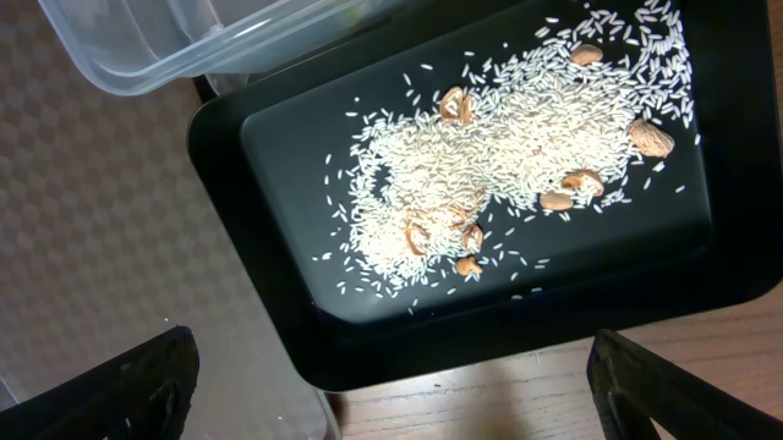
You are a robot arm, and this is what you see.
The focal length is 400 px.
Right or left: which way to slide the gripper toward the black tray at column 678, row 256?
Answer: right
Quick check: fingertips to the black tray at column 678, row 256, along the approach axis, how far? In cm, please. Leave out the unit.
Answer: 13.4
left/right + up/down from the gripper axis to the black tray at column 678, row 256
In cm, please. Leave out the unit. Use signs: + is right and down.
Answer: 17.3, 4.7
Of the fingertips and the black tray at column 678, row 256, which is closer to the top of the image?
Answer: the black tray at column 678, row 256
